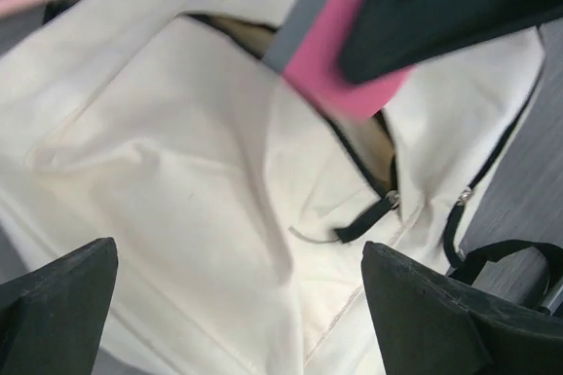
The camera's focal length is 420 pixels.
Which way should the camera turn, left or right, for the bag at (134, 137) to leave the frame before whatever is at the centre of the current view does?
right

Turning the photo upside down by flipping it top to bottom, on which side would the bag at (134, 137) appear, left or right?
left

